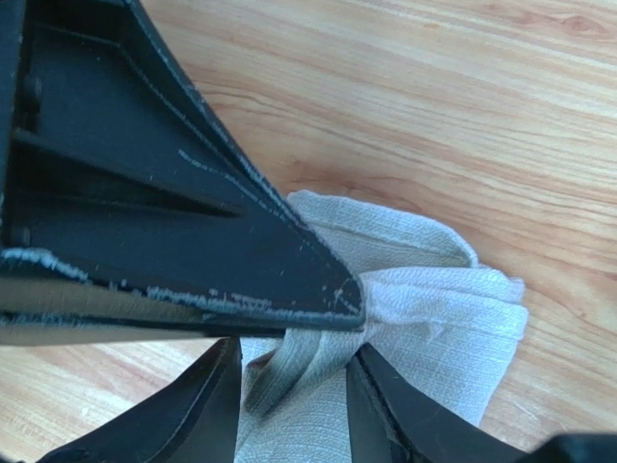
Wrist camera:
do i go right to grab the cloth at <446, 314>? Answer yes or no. yes
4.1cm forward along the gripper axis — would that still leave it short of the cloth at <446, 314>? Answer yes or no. no
